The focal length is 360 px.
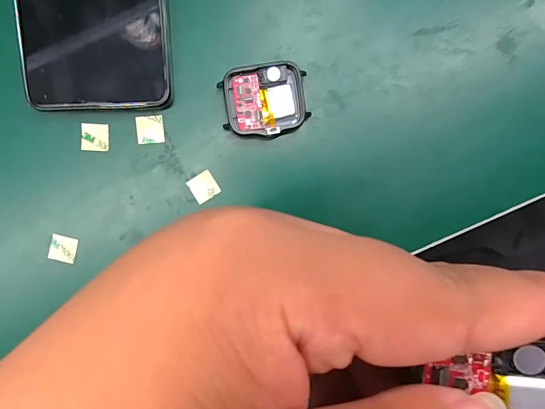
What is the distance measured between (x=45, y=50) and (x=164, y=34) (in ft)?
0.209

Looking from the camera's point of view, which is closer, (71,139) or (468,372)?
(468,372)

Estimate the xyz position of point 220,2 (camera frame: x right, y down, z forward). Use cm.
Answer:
(-2.9, -11.2, 20.2)

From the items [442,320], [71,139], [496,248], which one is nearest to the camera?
[442,320]

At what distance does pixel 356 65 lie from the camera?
0.696 ft

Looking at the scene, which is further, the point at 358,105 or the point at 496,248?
the point at 496,248

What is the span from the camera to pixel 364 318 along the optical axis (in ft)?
0.204

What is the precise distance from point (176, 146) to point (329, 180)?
0.092 m

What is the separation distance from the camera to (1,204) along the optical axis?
20.5 centimetres

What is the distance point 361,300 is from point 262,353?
0.063ft

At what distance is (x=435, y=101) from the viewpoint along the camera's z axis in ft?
0.715

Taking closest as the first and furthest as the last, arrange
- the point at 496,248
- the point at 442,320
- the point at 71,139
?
the point at 442,320 < the point at 71,139 < the point at 496,248

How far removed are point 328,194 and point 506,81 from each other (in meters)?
0.124

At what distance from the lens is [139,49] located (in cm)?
19.2

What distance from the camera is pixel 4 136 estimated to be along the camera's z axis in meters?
0.202

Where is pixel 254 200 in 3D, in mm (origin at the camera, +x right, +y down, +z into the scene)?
(-11, -2, 216)

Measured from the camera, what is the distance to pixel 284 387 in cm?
5.9

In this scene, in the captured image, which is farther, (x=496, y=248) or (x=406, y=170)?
(x=496, y=248)

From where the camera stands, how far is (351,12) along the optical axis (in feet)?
0.702

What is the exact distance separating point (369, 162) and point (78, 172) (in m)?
0.172

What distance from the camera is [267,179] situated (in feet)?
0.707

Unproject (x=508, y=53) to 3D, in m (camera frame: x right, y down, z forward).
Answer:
(0.138, -0.088, 0.217)

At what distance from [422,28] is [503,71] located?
55 mm
